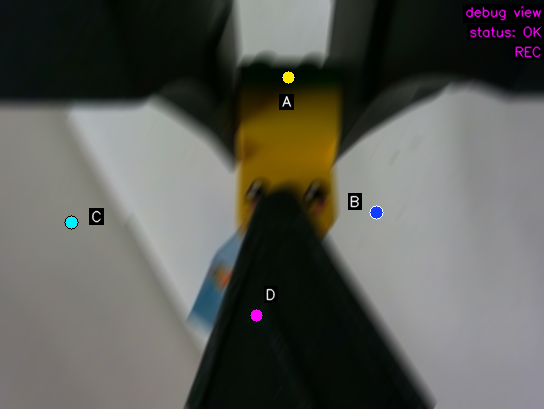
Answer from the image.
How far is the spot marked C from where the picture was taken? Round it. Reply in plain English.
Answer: Approximately 0.58 m.
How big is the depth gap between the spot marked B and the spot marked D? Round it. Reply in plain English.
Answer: I'd say 0.32 m.
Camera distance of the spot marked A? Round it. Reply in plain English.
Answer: It's roughly 0.11 m from the lens.
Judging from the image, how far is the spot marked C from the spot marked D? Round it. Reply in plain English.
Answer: My estimate is 0.60 m.
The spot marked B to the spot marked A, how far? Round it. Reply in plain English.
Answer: Roughly 0.33 m.
